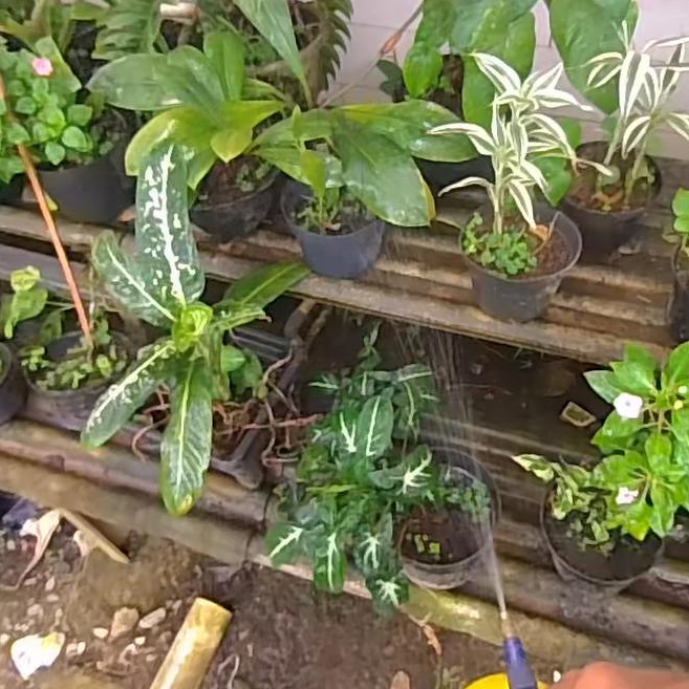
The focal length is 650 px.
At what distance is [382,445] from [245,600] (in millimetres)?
893

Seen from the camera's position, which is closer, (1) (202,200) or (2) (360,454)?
(2) (360,454)

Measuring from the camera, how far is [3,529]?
1.751 metres

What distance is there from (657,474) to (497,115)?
1.623 ft

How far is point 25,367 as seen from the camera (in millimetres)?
1259

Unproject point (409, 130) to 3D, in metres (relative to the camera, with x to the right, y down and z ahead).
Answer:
(0.098, -0.318, 0.912)

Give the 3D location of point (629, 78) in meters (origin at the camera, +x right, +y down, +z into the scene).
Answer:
(0.350, -0.327, 0.721)

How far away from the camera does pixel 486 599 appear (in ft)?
3.408

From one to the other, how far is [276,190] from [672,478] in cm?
74.3

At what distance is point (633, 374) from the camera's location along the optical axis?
2.604ft

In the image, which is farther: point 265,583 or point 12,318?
point 265,583

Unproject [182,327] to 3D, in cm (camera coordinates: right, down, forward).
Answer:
(-21.4, -3.0, 91.5)

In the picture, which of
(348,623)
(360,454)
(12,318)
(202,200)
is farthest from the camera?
(348,623)

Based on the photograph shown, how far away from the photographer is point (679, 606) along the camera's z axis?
101.4cm

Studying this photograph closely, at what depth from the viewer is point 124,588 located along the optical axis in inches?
63.23

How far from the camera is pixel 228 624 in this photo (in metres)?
1.560

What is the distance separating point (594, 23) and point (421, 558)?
80.0 centimetres

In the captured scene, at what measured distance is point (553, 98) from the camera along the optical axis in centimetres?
72.8

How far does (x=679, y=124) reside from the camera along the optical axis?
81.6 cm

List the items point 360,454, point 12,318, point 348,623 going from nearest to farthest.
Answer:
point 360,454, point 12,318, point 348,623

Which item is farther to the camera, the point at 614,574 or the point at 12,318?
the point at 12,318

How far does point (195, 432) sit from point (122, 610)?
893mm

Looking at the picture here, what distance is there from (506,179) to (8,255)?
1358 mm
